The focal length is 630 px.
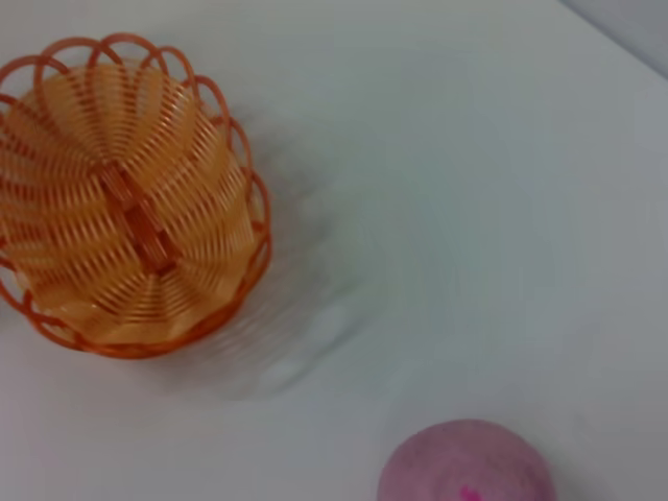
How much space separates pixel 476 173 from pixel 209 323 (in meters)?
0.161

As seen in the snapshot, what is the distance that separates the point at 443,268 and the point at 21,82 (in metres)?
0.259

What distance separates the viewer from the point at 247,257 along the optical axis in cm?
27.7

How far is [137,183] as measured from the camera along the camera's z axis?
325mm

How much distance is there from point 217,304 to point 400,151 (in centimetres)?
13.2

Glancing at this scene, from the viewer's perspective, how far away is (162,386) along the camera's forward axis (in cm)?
28.2

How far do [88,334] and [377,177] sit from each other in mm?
160

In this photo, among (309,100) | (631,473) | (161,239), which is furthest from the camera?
(309,100)

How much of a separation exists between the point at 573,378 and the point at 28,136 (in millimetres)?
289

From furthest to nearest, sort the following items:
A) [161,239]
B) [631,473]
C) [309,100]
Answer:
[309,100], [161,239], [631,473]

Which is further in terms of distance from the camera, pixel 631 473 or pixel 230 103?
pixel 230 103

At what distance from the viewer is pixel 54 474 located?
266 millimetres

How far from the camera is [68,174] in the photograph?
0.327m

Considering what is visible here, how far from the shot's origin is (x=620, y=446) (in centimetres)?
26.5

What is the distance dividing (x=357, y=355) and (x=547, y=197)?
129mm

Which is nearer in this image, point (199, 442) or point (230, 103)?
point (199, 442)

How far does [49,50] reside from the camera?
32.6 cm

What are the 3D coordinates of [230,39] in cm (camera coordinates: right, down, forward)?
(-6.7, -13.0, 38.6)

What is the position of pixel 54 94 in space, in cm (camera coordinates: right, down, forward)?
(-14.8, -8.2, 33.1)

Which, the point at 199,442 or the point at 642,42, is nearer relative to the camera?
the point at 199,442

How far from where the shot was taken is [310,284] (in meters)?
0.305

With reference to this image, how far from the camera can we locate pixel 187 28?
0.390m

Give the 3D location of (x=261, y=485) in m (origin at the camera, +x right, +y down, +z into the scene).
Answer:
(-0.032, 0.096, 0.261)
